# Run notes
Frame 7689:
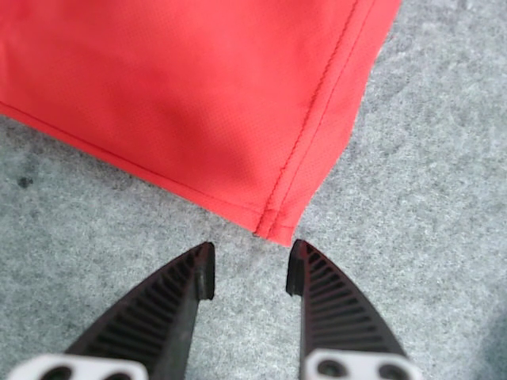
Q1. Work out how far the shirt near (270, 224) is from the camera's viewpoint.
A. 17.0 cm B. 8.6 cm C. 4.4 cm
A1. A.

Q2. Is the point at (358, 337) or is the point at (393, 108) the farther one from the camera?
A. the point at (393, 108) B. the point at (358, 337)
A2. A.

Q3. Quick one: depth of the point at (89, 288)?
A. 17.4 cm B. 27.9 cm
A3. A.

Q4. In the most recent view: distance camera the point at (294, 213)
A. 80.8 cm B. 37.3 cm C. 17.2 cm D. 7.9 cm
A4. C.

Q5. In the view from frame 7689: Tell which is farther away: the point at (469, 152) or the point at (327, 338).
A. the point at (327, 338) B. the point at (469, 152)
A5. B.

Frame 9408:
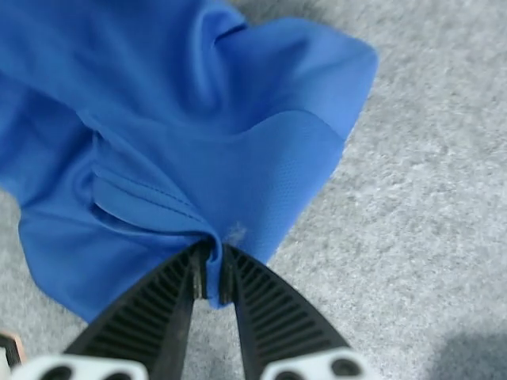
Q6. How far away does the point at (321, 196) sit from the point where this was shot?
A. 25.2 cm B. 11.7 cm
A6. A.

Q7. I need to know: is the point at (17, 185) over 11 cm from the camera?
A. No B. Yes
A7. B.

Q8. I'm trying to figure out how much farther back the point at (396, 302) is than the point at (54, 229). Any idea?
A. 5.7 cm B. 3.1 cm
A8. A.

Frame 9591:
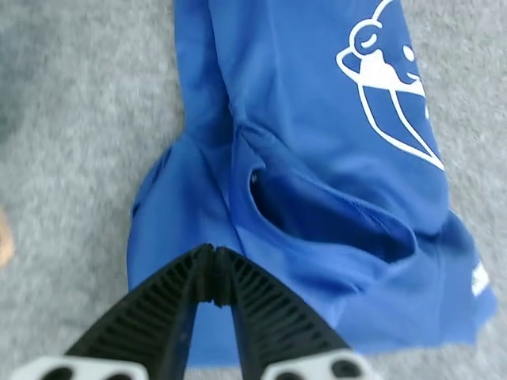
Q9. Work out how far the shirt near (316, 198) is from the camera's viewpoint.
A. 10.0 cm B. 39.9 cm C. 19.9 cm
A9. C.

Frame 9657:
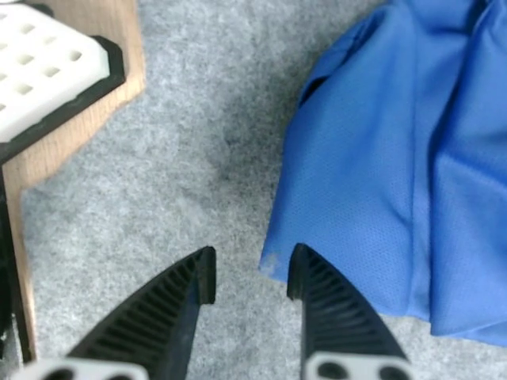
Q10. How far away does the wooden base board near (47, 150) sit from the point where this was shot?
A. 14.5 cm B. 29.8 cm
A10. A.

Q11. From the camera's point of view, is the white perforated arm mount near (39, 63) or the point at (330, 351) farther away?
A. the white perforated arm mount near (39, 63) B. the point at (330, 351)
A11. A.

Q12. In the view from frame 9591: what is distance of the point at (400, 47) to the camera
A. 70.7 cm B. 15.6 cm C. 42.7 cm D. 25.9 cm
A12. D.

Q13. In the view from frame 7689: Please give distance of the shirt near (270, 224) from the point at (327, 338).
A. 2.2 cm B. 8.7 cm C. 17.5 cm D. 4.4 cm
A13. B.

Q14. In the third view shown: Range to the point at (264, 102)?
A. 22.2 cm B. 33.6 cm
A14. A.

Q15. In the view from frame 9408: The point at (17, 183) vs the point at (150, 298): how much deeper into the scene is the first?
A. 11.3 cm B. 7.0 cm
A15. A.

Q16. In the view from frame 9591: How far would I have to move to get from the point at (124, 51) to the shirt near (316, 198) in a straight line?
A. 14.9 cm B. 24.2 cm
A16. A.

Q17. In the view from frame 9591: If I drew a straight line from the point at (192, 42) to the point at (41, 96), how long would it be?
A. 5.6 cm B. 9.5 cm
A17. B.

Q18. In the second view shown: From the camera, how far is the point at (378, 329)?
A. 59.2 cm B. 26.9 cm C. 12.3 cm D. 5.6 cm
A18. B.

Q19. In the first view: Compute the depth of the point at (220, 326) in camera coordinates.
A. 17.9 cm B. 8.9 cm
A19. A.

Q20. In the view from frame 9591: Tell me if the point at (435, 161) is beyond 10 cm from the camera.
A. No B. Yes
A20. B.

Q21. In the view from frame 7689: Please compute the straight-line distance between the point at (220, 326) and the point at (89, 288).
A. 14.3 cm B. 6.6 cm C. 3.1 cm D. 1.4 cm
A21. B.

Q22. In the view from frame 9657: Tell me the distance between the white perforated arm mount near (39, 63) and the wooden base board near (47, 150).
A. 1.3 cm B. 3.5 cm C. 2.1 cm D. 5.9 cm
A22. B.

